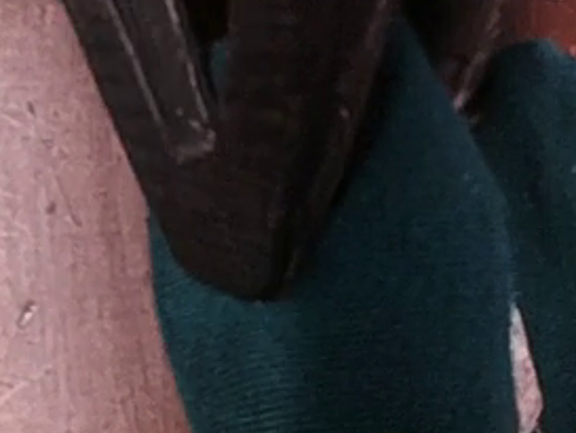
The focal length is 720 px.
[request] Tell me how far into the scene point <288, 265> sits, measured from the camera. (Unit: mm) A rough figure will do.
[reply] 75mm or so.
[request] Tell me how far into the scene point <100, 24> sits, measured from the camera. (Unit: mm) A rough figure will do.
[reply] 72mm or so.
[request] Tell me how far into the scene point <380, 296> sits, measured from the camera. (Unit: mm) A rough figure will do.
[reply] 72mm or so.
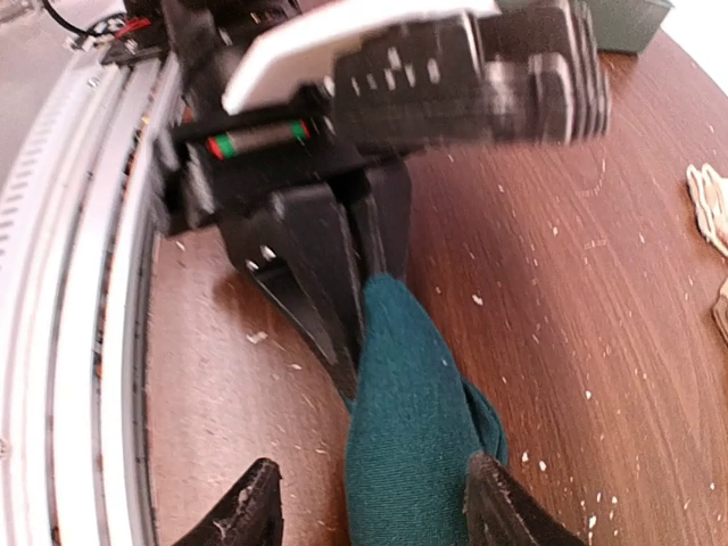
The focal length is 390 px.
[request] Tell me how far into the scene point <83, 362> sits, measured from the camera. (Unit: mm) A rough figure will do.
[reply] 145mm or so.
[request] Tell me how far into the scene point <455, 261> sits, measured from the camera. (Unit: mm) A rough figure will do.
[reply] 186mm or so.
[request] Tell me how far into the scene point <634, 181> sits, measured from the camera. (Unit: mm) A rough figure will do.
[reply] 230mm or so.
